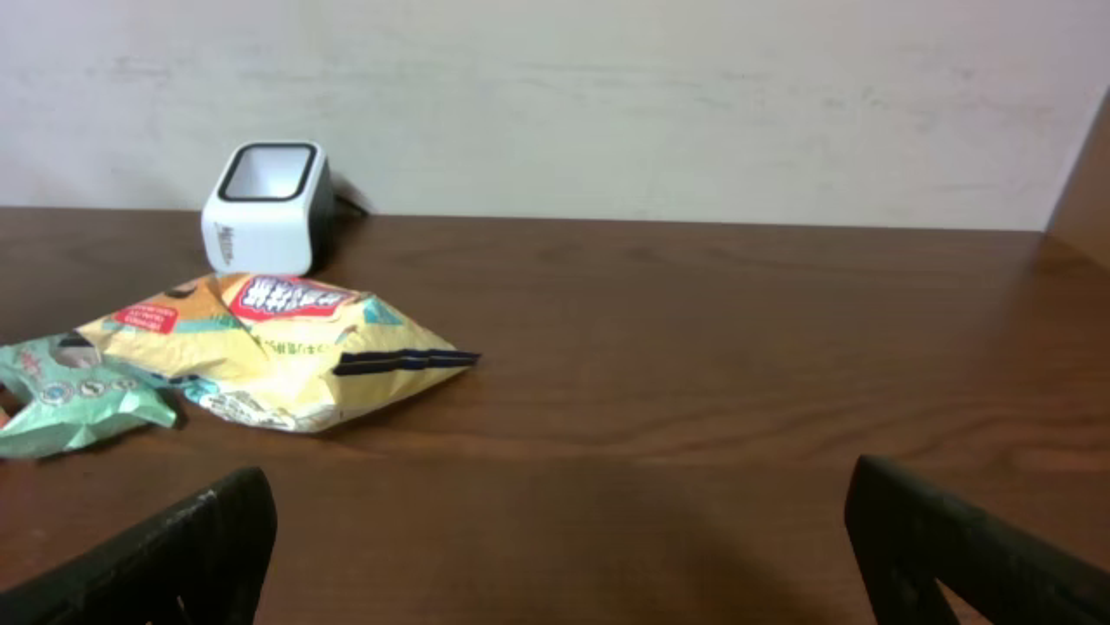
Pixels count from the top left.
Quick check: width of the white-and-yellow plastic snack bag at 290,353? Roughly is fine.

About 9 cm.

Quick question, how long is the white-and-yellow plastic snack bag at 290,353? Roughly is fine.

About 23 cm.

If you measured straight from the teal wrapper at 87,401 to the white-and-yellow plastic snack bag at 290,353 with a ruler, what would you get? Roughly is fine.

About 11 cm.

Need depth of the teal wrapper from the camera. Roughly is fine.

About 31 cm.

